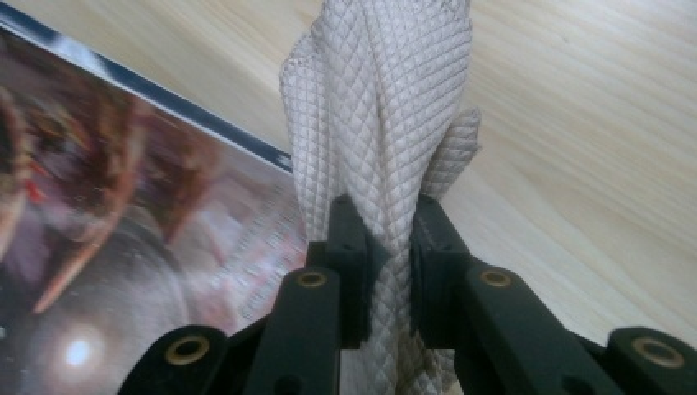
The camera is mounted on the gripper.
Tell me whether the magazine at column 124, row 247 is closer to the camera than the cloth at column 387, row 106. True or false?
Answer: False
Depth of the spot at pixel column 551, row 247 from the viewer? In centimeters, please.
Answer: 13 centimeters
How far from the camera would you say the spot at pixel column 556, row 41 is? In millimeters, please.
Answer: 162 millimeters
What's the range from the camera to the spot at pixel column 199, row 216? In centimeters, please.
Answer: 15 centimeters
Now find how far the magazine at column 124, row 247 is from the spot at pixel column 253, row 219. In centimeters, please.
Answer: 6 centimeters
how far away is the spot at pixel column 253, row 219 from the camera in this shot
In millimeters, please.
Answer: 146 millimeters
